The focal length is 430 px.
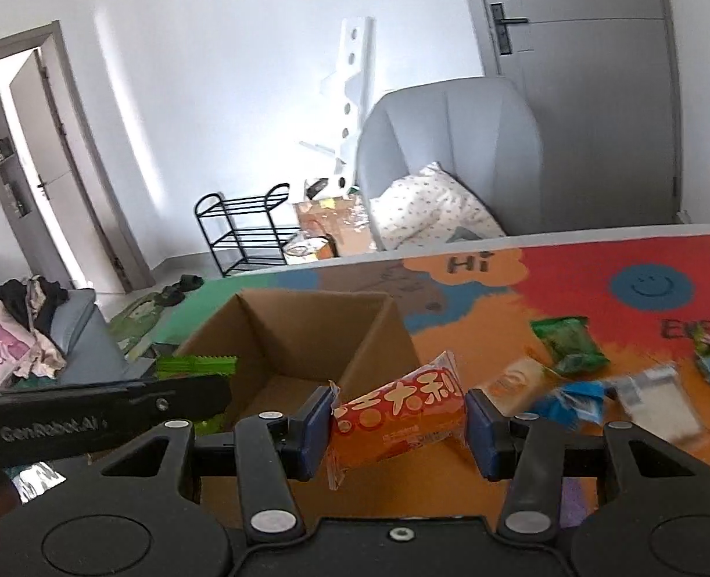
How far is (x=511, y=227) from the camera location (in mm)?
999

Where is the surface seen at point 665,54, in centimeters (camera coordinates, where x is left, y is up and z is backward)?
(-127.2, 100.6, -128.0)

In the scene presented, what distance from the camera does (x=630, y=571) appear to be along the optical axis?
0.038m

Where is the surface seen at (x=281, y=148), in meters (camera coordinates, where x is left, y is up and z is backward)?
(0.395, 0.729, -2.176)

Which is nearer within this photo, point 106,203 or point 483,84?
point 483,84

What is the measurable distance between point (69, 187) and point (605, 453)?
336.5cm

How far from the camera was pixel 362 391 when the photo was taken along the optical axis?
25.9cm

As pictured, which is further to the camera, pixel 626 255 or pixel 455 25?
pixel 455 25

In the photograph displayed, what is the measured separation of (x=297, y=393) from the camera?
0.391m

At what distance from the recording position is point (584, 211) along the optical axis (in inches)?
71.82

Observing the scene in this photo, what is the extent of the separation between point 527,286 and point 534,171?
563 mm

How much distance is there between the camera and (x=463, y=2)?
1.505 meters

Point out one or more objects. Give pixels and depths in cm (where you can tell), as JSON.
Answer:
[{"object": "open grey doorway", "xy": [35, 154]}, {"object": "small wrapped snacks", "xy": [651, 397], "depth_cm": 24.1}]

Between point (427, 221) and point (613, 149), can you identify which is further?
point (613, 149)

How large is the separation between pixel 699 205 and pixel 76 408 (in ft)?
6.451

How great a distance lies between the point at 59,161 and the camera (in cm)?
247.2

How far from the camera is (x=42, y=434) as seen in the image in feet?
0.323

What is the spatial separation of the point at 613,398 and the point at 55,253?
159.84 inches
